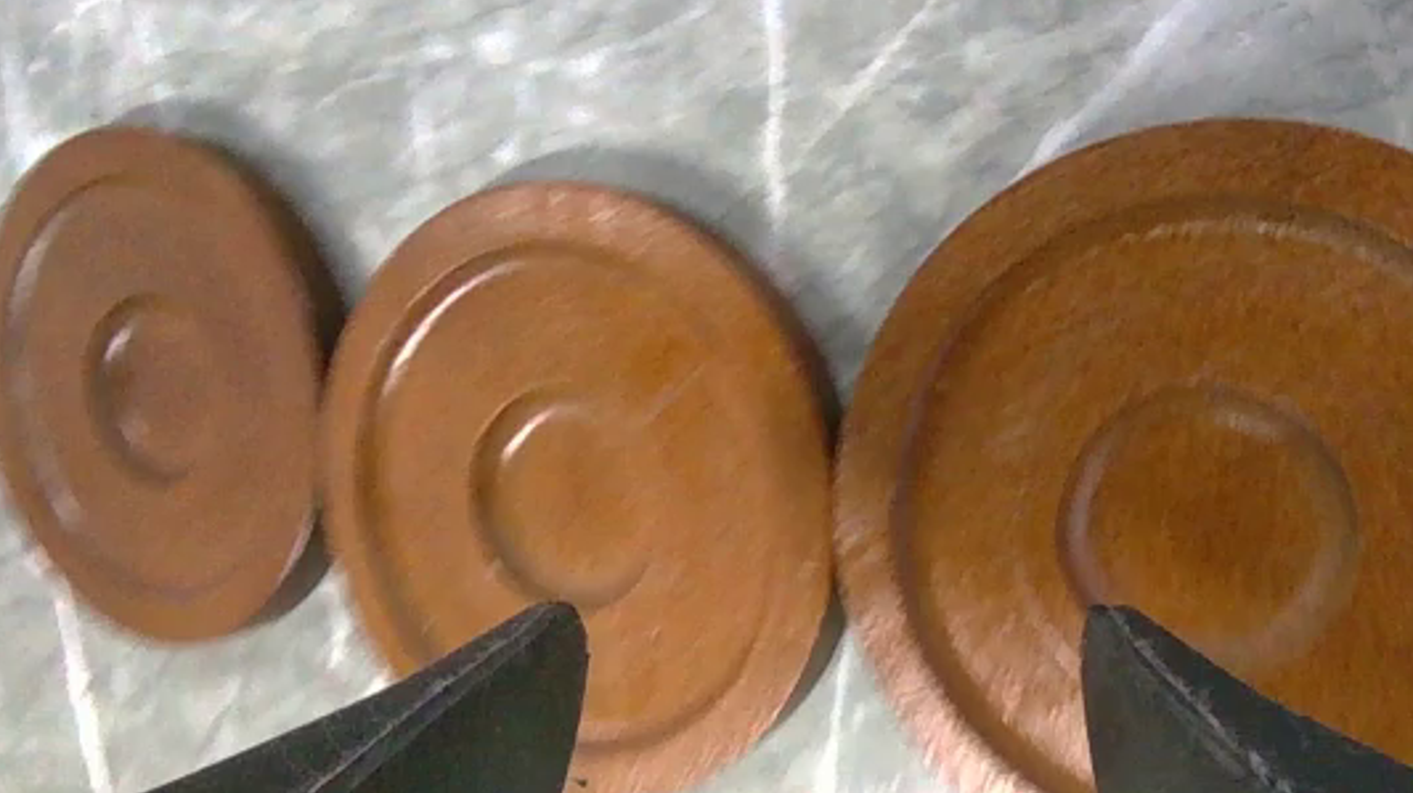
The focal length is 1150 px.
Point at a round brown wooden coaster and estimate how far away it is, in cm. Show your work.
Location: (155, 290)
Edges: (137, 628), (168, 136)
Size in pixels = sqrt((168 - 137)^2 + (628 - 136)^2) = 493 px
True size: about 10.6 cm
Depth = focal length * true size / size in pixels = 1150 * 10.6 / 493 = 24.7 cm
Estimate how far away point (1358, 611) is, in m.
0.152
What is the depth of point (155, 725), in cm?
27.0
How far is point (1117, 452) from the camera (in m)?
0.163
